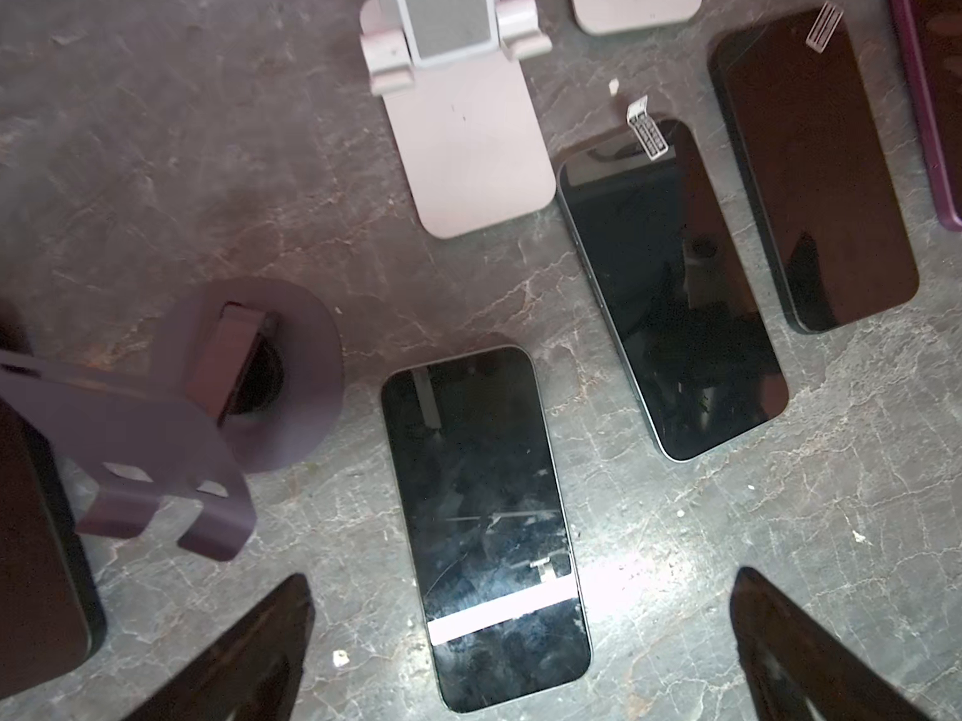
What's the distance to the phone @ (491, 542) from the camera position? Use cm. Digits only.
19

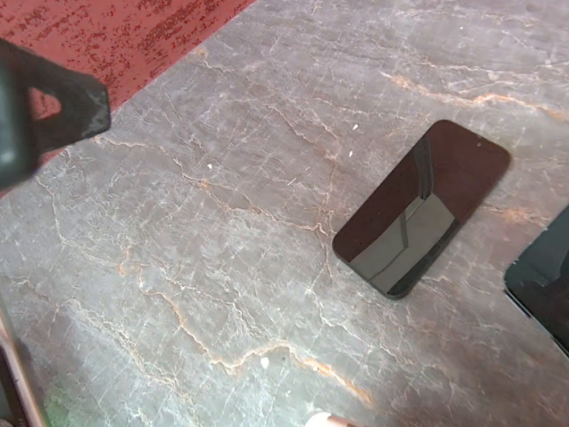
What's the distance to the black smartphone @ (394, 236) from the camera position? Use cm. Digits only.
29

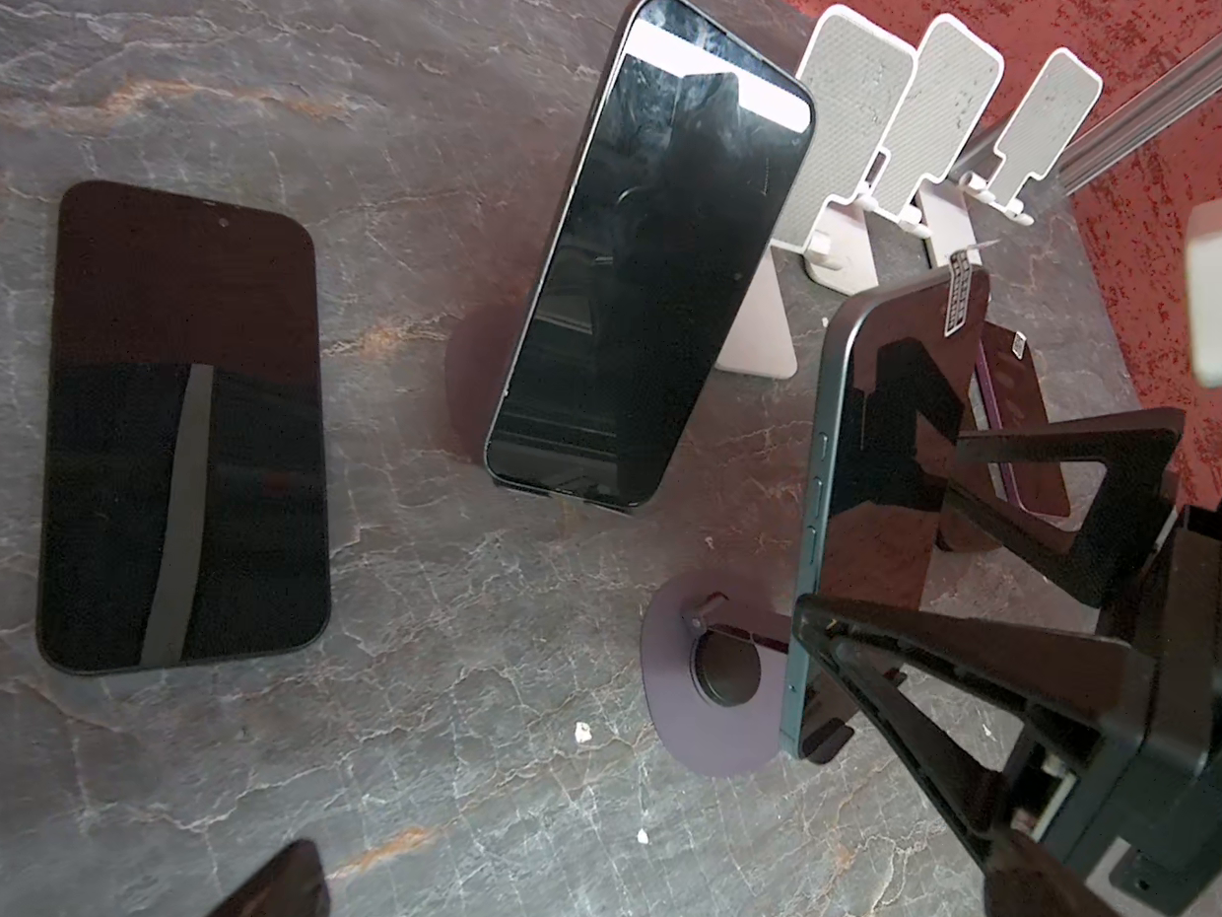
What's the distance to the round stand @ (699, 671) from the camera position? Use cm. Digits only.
29

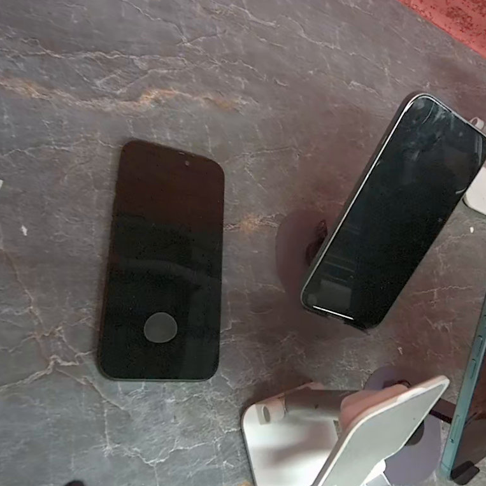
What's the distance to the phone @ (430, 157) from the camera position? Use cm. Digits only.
27

